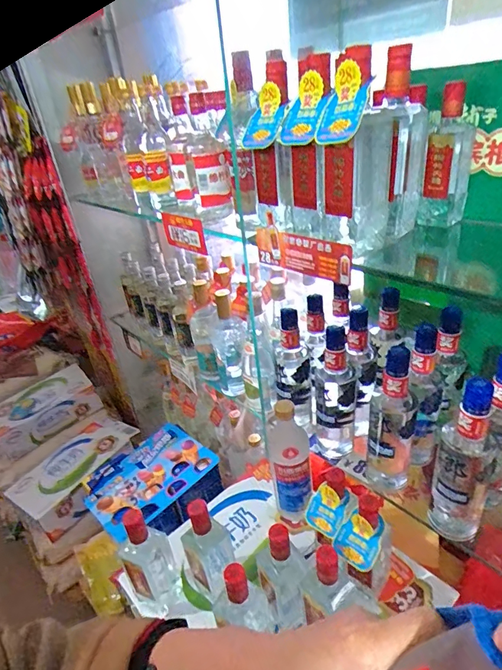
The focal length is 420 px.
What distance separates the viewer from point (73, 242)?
111.0 cm

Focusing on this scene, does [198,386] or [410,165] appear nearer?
[410,165]

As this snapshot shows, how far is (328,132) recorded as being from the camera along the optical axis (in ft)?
1.64

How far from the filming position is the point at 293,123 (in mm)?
554

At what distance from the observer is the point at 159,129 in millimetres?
879

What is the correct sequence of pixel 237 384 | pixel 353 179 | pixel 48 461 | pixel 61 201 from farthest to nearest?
pixel 48 461, pixel 61 201, pixel 237 384, pixel 353 179

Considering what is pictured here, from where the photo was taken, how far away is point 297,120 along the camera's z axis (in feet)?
1.81

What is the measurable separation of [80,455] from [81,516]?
6.85 inches

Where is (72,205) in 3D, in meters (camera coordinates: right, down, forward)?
(-0.473, -0.343, 1.106)

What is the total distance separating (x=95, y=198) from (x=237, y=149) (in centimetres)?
64.1

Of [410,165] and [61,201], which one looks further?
[61,201]

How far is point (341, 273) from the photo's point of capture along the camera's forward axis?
21.86 inches

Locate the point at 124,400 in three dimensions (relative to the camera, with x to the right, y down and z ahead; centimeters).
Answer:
(-44.5, 23.1, 146.4)

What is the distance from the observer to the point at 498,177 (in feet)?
1.96

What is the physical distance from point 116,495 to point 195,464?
200 millimetres

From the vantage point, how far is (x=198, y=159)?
2.431 ft

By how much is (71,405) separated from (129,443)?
259mm

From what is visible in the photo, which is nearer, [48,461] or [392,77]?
[392,77]

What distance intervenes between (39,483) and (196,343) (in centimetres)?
68.7

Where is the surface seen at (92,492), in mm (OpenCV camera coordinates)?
(-387, 384, 1017)

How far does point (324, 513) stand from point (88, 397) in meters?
1.04

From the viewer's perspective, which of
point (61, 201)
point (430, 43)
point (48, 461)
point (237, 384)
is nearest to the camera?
point (430, 43)

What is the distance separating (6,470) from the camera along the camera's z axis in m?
1.33
